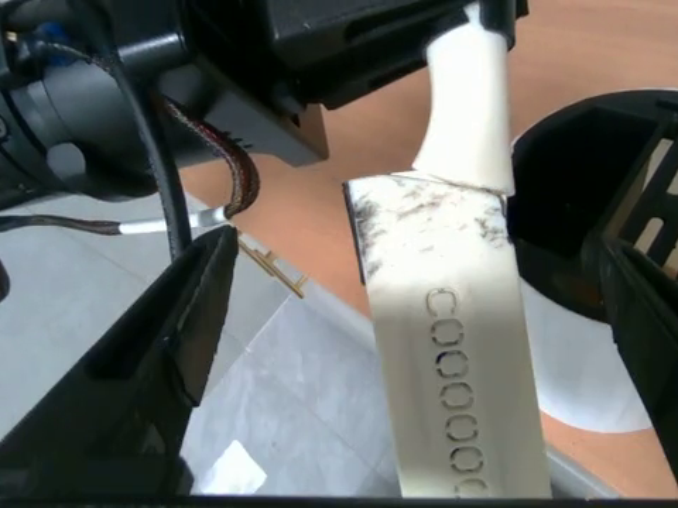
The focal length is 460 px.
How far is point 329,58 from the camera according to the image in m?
0.160

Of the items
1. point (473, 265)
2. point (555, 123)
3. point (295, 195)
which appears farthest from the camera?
point (295, 195)

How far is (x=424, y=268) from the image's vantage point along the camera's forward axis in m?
0.145

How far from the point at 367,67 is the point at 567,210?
15.7 cm

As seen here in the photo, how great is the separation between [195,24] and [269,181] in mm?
536

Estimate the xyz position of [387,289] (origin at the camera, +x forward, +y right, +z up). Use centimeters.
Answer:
(14.9, 1.6, -1.2)

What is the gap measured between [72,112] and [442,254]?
0.137 metres

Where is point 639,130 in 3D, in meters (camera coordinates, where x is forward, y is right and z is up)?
(0.237, 0.164, 0.068)

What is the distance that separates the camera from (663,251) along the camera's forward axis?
0.198 metres

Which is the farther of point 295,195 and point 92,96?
point 295,195

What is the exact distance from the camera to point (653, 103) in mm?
235

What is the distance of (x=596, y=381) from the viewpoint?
0.829ft

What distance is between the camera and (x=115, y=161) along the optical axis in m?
0.183

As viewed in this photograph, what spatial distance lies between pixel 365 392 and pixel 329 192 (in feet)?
2.842

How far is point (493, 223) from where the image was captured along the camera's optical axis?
14.7 cm

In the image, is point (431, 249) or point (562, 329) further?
point (562, 329)

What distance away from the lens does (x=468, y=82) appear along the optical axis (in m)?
0.156

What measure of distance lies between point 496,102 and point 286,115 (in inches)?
3.01

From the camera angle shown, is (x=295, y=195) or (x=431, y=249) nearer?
(x=431, y=249)

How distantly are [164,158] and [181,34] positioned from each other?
0.035m

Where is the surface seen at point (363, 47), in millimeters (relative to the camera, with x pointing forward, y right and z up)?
(159, 9, 72)

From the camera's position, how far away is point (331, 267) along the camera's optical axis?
529 mm

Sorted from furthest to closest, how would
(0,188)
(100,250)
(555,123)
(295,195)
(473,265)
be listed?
1. (100,250)
2. (295,195)
3. (555,123)
4. (0,188)
5. (473,265)
